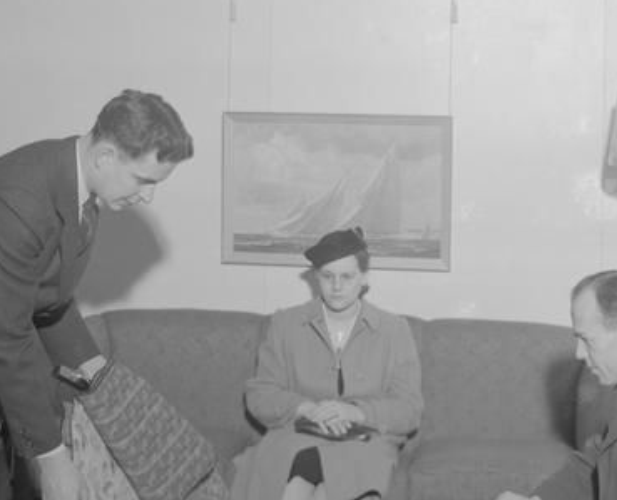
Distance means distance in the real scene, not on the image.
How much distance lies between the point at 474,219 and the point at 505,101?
402 mm

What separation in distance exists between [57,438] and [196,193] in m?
2.16

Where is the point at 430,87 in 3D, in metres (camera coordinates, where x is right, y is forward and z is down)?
(0.40, 4.50, -0.54)

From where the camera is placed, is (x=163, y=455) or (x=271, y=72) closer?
(x=163, y=455)

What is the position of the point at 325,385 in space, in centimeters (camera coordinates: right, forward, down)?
(5, 395, 40)

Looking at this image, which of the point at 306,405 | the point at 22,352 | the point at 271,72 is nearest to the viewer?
the point at 22,352

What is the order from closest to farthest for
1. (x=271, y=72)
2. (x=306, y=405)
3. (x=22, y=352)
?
(x=22, y=352) < (x=306, y=405) < (x=271, y=72)

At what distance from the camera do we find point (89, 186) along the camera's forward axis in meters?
2.60

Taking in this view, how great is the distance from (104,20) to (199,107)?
0.44m

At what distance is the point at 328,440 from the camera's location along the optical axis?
371cm

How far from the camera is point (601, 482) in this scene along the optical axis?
2.57 meters

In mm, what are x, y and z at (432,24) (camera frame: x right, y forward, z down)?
(409, 4492, -745)

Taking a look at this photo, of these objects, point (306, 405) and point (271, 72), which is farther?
point (271, 72)

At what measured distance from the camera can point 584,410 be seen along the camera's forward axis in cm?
380

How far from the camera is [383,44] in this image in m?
4.51

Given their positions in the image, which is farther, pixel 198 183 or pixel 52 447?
pixel 198 183

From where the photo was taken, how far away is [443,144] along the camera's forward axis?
4.47 meters

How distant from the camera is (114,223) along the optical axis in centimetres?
463

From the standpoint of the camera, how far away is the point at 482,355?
413 cm

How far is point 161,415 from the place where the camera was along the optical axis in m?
2.86

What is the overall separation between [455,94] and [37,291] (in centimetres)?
222

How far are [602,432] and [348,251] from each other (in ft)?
4.08

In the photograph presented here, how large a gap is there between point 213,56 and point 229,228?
58 centimetres
